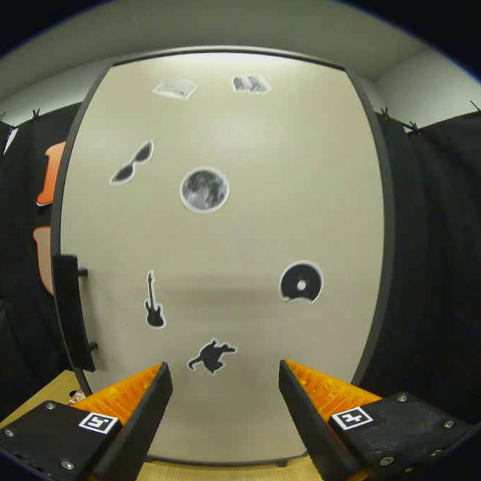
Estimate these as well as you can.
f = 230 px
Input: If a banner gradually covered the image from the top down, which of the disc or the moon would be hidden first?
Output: The moon.
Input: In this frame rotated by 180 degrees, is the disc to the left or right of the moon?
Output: Left.
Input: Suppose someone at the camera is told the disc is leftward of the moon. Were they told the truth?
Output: No.
